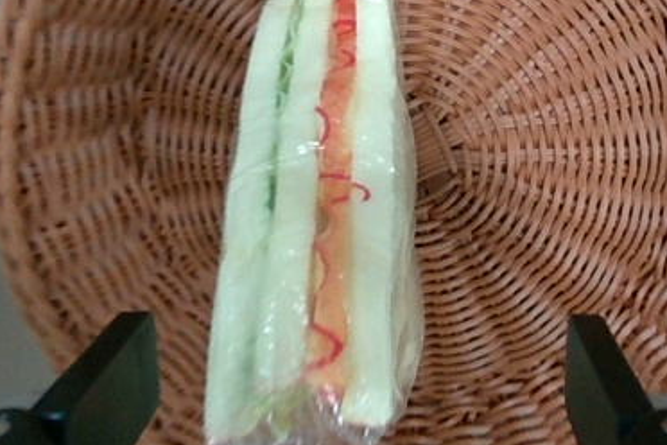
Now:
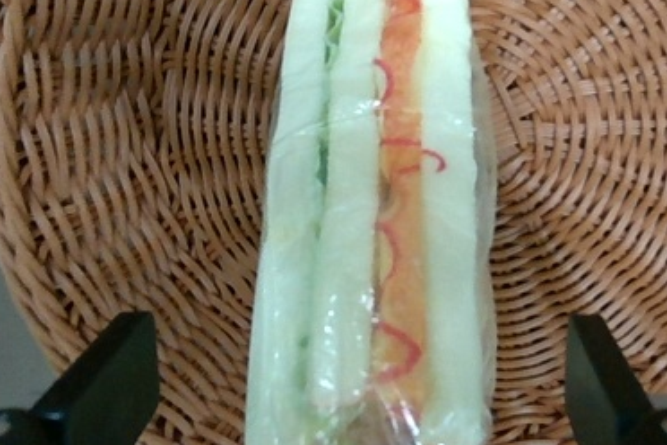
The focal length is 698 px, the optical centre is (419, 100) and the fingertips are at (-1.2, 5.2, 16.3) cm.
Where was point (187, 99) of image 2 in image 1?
[165, 133]
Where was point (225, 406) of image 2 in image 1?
[200, 399]
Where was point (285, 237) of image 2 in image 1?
[239, 255]
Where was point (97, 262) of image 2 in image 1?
[88, 276]
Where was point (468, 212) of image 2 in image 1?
[386, 234]
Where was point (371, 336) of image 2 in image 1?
[302, 334]
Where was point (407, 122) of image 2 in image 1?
[341, 160]
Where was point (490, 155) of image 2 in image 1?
[409, 186]
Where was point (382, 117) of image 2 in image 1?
[321, 156]
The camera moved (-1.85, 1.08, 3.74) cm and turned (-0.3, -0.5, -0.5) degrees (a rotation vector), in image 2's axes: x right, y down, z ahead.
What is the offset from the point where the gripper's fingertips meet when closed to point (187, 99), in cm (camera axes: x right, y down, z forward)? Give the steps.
Same point in image 1: (165, 133)
Lens distortion: small
Without the rotation = (165, 133) rotated by (0.3, 0.5, 0.5) degrees = (172, 127)
Disparity in y = 127 - 99 = 28 px
Pixels from centre = 127 - 100 = 27 px
Depth = (focal length * move down - pixels from centre * move ahead) / disparity = (698 * 1.08 - 27 * 3.74) / 28 = (753.84 - 100.98) / 28 = 652.86 / 28 = 23.3 cm
Right of the camera = (x - centre x) * depth / focal length = (187 - 419) * 23.3 / 698 = -7.7 cm
Down from the camera = (y - centre y) * depth / focal length = (99 - 100) * 23.3 / 698 = 0.0 cm
Offset = (right, down, depth) - fingertips = (-7.7, 0.0, 23.3) - (-1.2, 5.2, 16.3) = (-6.5, -5.2, 7.0) cm
Is that point where the fingertips would close? no
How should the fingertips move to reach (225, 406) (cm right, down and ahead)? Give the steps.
Same point in image 1: (200, 399)
Lens distortion: small
Without the rotation = (200, 399) rotated by (0.3, 0.5, 0.5) degrees = (205, 392)
Disparity in x = 205 - 225 = -20 px
Pixels from centre = 205 - 419 = -214 px
Depth = (focal length * move right - pixels from centre * move ahead) / disparity = (698 * (-1.85) - (-214) * 3.74) / (-20) = (-1291.3 - (-800.36)) / (-20) = -490.94 / (-20) = 24.5 cm
Right of the camera = (x - centre x) * depth / focal length = (225 - 419) * 24.5 / 698 = -6.8 cm
Down from the camera = (y - centre y) * depth / focal length = (406 - 100) * 24.5 / 698 = 10.7 cm
Offset = (right, down, depth) - fingertips = (-6.8, 10.7, 24.5) - (-1.2, 5.2, 16.3) = (-5.6, 5.5, 8.2) cm
Is that point where the fingertips would close? no
